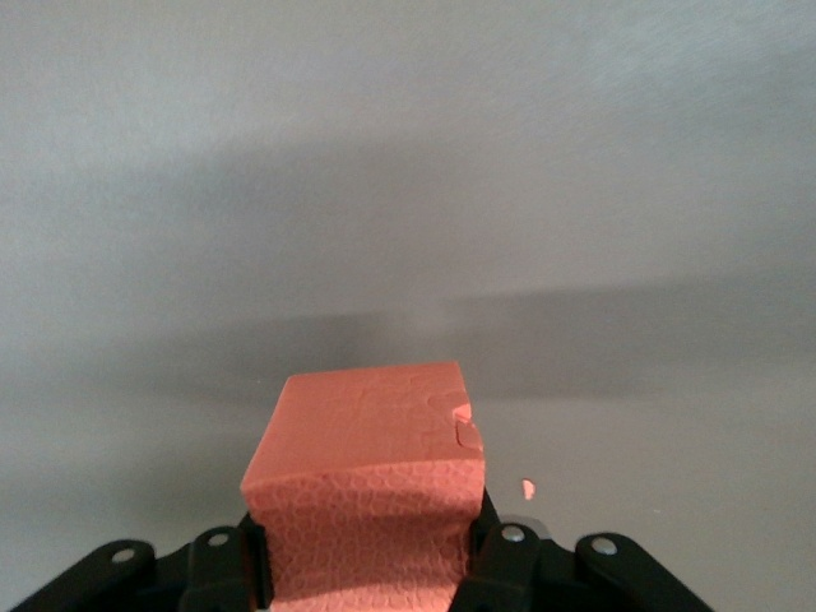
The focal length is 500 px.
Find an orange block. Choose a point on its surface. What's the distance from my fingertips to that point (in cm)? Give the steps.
Where the fingertips would meet: at (378, 487), depth ≈ 16.4 cm
Orange block: at (364, 483), depth ≈ 12.0 cm
Ahead = object depth − fingertip depth = 12.0 − 16.4 = -4.4 cm
Right of the fingertips ≈ -0.1 cm
Down from the fingertips ≈ -1.7 cm
Total distance = √(ahead² + right² + down²) = √((-4.4)² + (-0.1)² + (-1.7)²) = 4.7 cm
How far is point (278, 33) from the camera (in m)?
0.228
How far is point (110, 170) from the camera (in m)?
0.263
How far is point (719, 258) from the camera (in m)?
0.235
